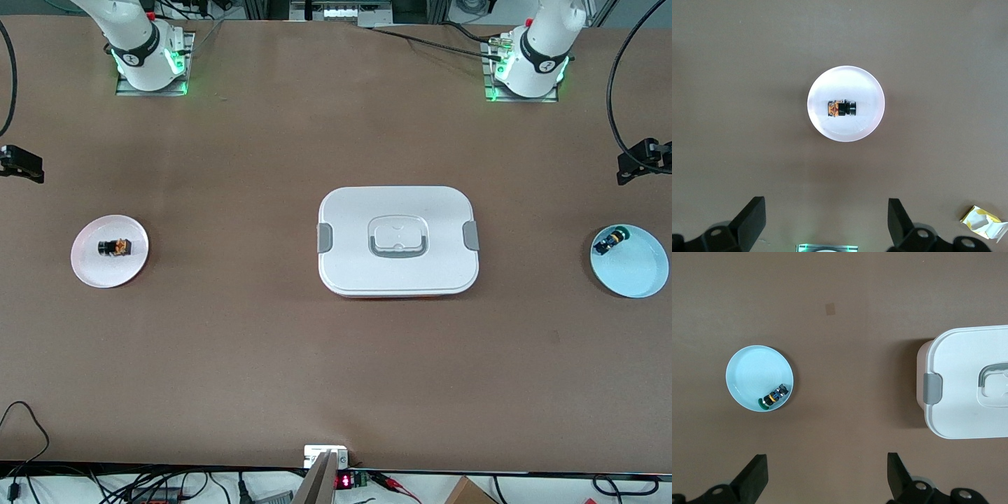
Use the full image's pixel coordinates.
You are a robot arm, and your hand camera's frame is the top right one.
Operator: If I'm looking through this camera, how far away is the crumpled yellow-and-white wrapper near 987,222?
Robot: 615 mm from the camera.
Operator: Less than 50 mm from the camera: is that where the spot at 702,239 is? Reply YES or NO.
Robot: NO.
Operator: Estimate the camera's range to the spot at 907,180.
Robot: It's about 589 mm away.
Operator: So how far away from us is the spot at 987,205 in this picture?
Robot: Somewhere near 621 mm.
